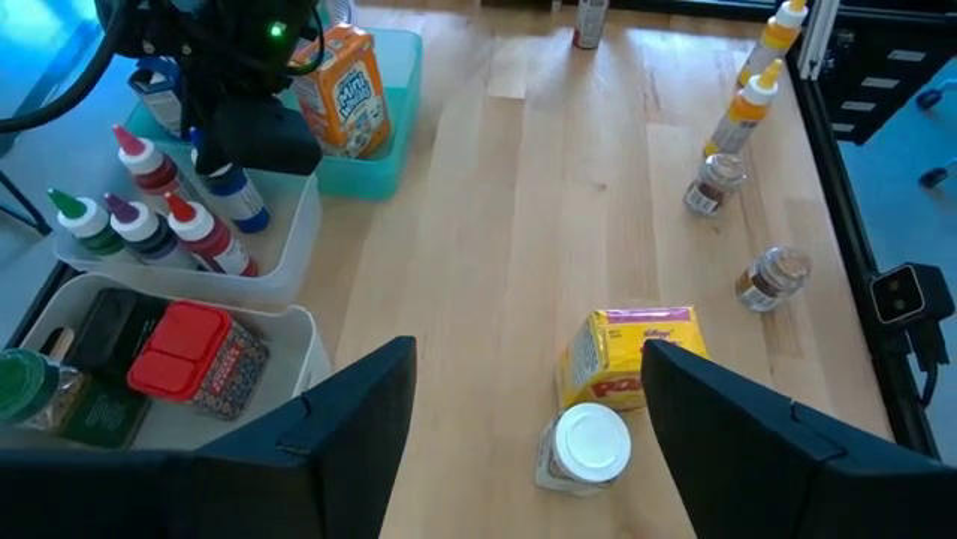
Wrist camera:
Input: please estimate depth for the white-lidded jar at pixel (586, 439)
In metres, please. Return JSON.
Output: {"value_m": 0.284}
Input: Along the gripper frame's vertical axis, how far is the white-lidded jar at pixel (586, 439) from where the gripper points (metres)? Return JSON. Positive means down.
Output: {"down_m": 0.133}
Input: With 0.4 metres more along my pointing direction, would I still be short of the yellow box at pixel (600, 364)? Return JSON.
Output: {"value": false}
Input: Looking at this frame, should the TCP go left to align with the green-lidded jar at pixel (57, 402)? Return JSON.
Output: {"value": true}
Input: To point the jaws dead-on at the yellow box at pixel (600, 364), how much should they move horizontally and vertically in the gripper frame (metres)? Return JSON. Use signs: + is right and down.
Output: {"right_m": 0.061, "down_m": 0.097}
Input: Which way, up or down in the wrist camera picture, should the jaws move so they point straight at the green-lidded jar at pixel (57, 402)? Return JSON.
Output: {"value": "down"}
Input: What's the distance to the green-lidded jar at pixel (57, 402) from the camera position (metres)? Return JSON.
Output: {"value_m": 0.301}
